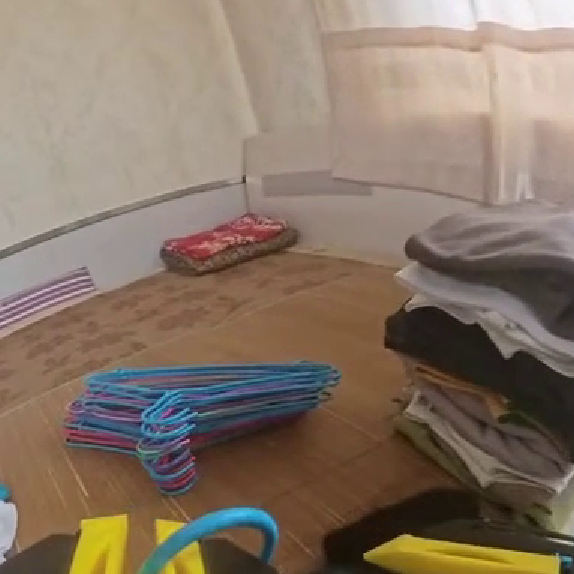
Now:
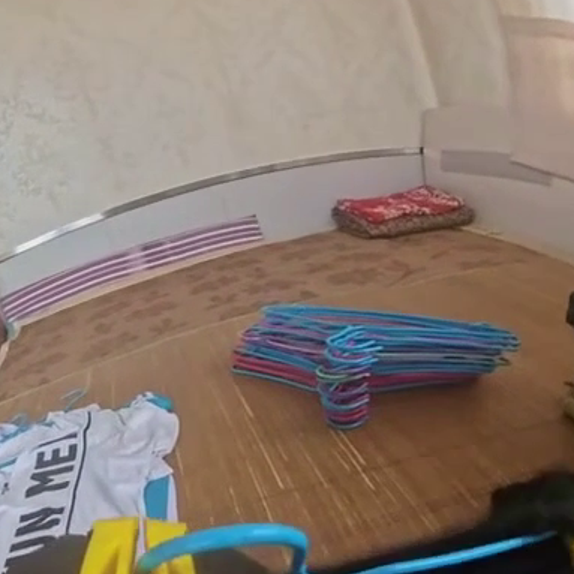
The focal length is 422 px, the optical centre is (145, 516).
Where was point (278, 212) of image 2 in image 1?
[107, 260]
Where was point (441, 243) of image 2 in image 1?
[266, 270]
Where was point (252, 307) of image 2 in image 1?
[84, 369]
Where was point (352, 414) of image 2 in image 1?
[180, 480]
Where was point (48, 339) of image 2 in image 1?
out of view
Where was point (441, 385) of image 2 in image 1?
[269, 428]
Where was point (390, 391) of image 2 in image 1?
[216, 445]
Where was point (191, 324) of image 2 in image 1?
[25, 394]
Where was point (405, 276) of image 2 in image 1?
[232, 311]
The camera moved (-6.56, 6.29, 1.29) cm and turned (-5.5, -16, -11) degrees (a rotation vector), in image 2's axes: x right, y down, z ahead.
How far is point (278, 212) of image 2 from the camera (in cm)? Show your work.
In image 1: (107, 260)
Lens distortion: too large to triangulate
Depth by eye ~ 160.2 cm
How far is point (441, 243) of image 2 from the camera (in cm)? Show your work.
In image 1: (266, 270)
Lens distortion: too large to triangulate
Depth by eye ~ 115.7 cm
